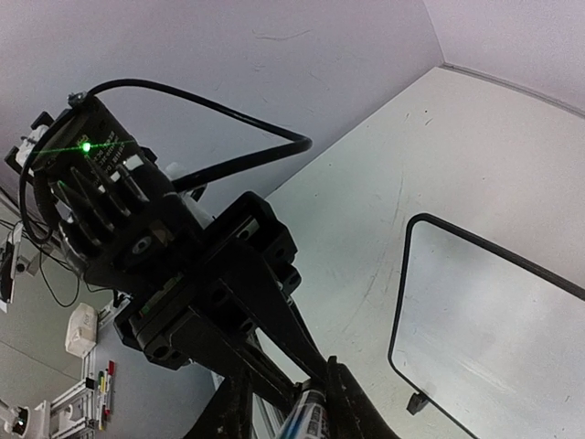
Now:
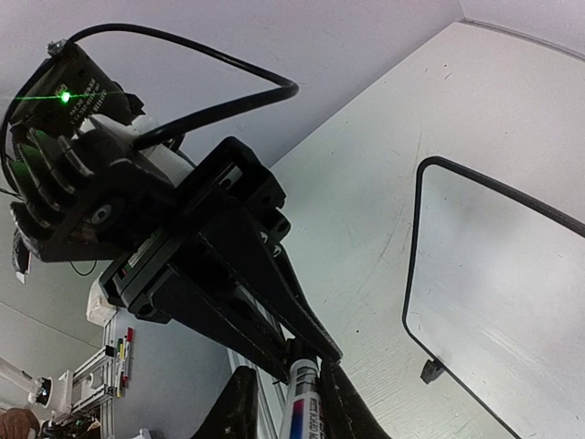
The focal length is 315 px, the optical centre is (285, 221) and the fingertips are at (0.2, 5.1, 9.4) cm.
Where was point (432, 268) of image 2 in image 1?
[418, 311]
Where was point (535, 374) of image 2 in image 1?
[514, 401]
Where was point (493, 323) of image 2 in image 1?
[474, 358]
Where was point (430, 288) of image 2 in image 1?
[416, 328]
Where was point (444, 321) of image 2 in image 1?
[429, 358]
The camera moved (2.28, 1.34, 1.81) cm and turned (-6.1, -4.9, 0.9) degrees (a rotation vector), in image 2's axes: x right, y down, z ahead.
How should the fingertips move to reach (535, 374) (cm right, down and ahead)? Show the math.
Match in image 1: (514, 401)
Lens distortion: too large to triangulate
Depth ~ 16.3 cm
Right of the camera ~ 18.5 cm
Down from the camera ~ 11.4 cm
From the fingertips = (right, down, depth) - fingertips = (18.5, 11.4, 16.3) - (0.2, 5.1, 9.4) = (18.3, 6.3, 6.9) cm
Would closing now pinch that exact spot? no
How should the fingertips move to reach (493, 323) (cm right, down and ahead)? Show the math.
Match in image 1: (474, 358)
Lens distortion: too large to triangulate
Depth ~ 19.7 cm
Right of the camera ~ 15.9 cm
Down from the camera ~ 7.8 cm
From the fingertips = (right, down, depth) - fingertips = (15.9, 7.8, 19.7) - (0.2, 5.1, 9.4) = (15.7, 2.7, 10.3) cm
Would closing now pinch that exact spot? no
